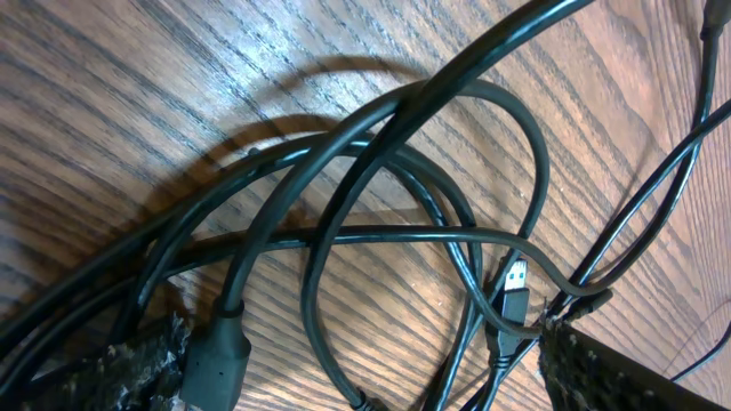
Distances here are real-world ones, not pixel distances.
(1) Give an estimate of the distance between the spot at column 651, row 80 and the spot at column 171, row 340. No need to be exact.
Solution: approximately 20 cm
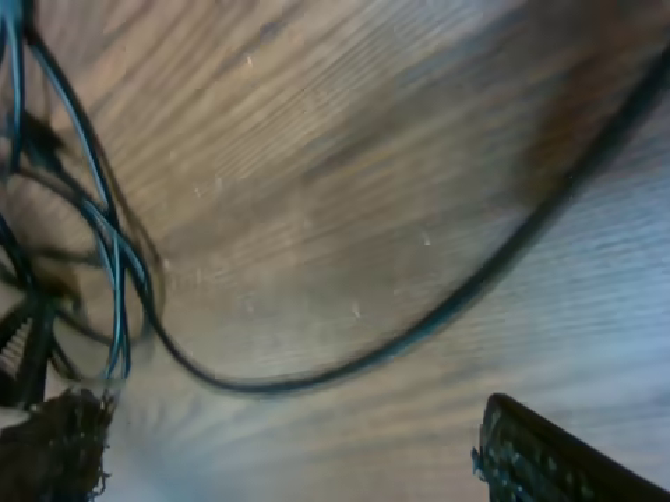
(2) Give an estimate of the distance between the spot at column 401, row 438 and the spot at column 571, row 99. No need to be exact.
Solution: approximately 15 cm
